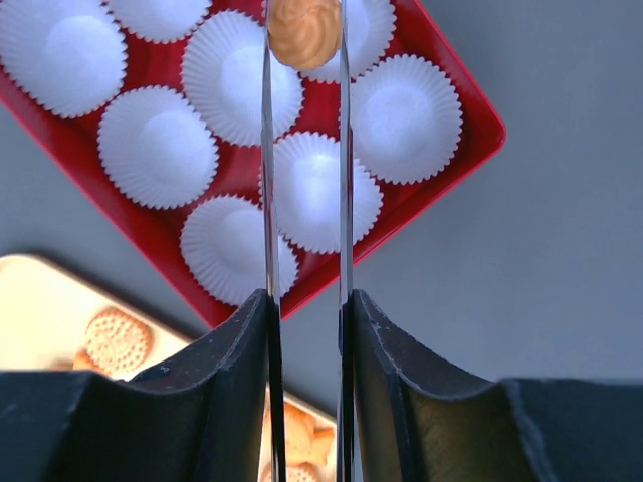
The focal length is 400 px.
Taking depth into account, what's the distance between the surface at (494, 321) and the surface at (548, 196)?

approx. 97mm

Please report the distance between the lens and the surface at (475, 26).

approx. 248mm

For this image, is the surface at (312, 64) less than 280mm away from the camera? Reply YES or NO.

YES

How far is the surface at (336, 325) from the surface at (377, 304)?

approx. 34mm

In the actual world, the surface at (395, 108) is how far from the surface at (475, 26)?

approx. 81mm

